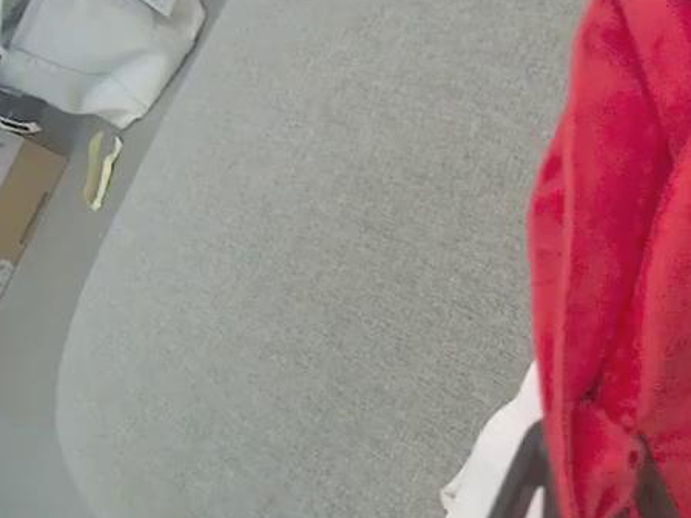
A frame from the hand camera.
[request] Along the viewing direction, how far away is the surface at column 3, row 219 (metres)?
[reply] ~1.73 m.
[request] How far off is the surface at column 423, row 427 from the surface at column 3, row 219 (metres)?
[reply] ~1.63 m.
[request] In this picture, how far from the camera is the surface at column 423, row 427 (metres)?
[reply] ~0.24 m.
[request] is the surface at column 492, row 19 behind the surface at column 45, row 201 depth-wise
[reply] No.
